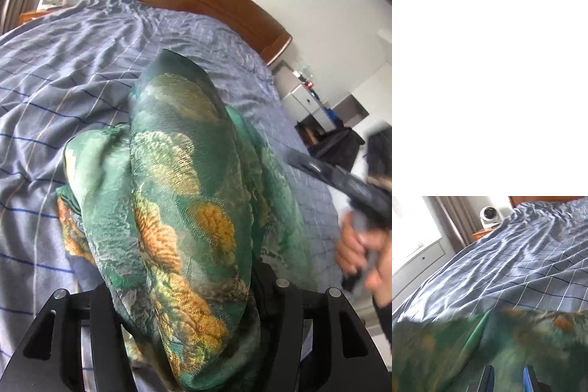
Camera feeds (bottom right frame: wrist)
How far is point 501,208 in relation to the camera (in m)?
1.857

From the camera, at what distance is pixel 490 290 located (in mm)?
504

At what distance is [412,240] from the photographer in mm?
2397

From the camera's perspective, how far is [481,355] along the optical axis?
0.607ft

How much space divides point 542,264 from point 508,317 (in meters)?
0.348

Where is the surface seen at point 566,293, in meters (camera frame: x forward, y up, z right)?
(0.361, 0.007, 0.186)

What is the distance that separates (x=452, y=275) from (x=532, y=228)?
0.620 meters

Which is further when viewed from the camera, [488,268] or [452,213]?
[452,213]

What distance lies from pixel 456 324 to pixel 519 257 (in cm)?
48.7

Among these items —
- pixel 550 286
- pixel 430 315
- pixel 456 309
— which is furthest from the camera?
pixel 430 315

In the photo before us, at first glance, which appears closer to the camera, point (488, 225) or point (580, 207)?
point (580, 207)

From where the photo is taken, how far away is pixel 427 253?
6.322ft

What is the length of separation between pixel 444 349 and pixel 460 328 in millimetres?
40

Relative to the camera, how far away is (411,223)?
226.4 centimetres

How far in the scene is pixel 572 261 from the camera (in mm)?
474

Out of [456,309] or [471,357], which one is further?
[456,309]

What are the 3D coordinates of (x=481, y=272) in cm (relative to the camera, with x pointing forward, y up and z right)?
(65.4, 9.1, -3.7)

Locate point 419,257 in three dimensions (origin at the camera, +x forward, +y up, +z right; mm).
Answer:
(1857, 495, -888)

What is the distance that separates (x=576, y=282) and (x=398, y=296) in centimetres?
185.1

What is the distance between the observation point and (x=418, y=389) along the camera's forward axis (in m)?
0.163

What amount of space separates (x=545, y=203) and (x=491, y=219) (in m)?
0.784

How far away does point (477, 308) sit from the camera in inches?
16.26

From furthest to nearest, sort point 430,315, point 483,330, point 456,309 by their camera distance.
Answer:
point 430,315 → point 456,309 → point 483,330
